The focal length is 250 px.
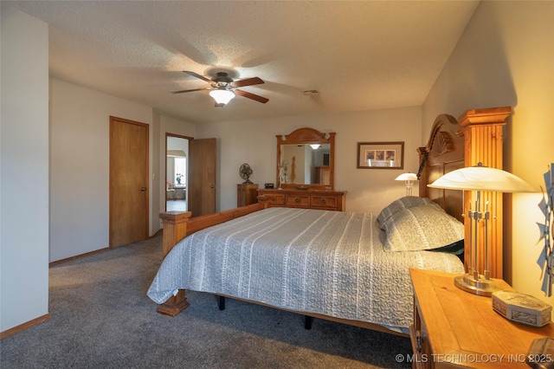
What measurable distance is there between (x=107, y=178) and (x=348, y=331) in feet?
12.8

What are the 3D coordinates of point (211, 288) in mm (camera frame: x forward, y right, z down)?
(1909, -502, 802)

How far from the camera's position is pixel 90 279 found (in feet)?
9.15

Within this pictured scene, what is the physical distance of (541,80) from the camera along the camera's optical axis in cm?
107

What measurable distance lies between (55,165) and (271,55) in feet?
10.3

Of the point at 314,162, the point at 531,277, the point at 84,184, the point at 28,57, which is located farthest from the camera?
the point at 314,162

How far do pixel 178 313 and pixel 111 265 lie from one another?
1.72 m

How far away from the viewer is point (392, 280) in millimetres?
1491

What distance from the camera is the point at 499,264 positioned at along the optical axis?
128 centimetres

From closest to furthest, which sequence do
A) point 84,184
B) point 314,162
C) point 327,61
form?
point 327,61 → point 84,184 → point 314,162

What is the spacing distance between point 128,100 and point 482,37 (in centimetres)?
452

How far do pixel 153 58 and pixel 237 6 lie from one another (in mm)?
1270

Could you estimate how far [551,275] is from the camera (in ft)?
2.79

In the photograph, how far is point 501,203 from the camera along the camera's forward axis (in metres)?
1.28

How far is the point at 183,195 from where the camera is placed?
38.2 ft

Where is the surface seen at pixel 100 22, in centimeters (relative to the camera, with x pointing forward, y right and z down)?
(200, -142, -130)

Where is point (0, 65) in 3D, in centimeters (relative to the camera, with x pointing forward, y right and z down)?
(178, -199, -86)

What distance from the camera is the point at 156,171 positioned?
496cm

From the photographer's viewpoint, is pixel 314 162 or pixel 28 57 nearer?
pixel 28 57

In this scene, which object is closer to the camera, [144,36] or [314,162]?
[144,36]

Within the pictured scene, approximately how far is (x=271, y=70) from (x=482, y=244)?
8.17ft

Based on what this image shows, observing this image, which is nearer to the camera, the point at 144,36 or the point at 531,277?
the point at 531,277

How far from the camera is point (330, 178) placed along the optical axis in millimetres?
4715
